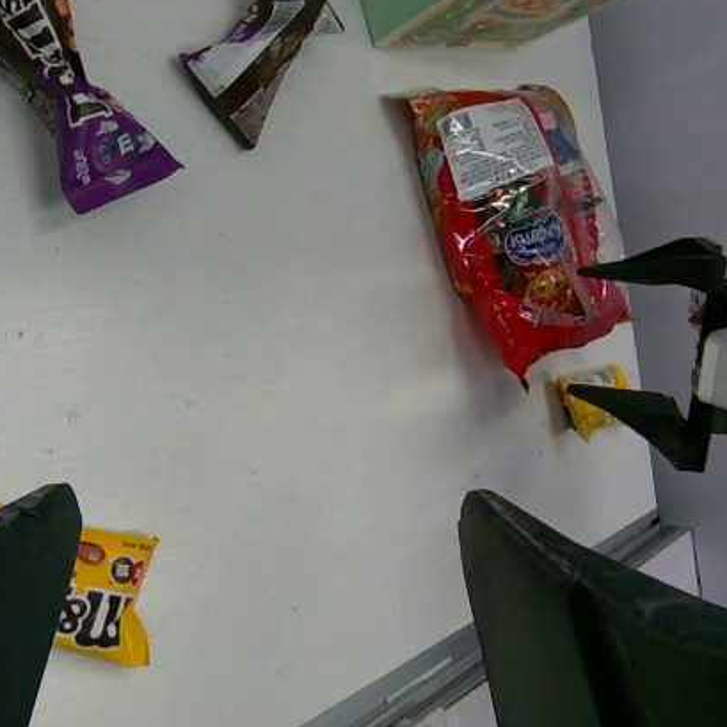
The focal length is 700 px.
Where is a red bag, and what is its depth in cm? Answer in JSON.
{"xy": [519, 208], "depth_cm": 51.5}
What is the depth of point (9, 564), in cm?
11.6
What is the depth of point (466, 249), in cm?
51.0
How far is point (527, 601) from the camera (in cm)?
10.7
